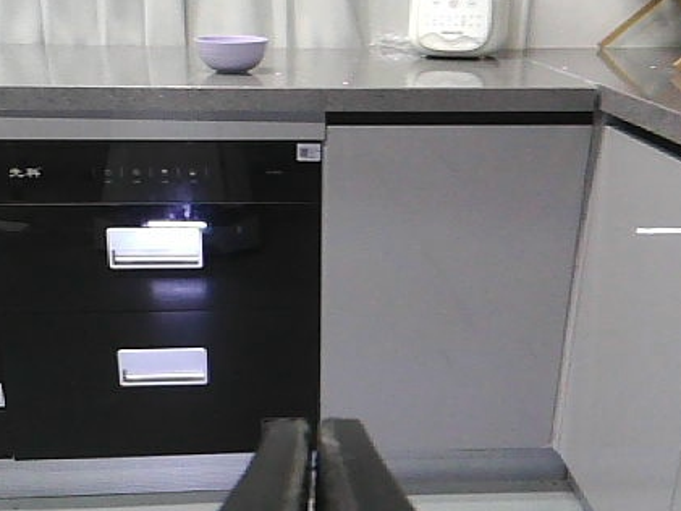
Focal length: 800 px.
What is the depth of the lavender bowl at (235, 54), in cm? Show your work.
Physical span ≈ 11.6 cm
Opposite edges: (199, 54), (262, 54)
Apparent span = 262 − 199 = 63 px
Depth = focal length × physical span ÷ apparent span = 800 × 11.6 ÷ 63 = 147.3 cm
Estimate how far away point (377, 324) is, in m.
1.455
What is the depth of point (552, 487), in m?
1.677
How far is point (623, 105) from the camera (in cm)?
126.3
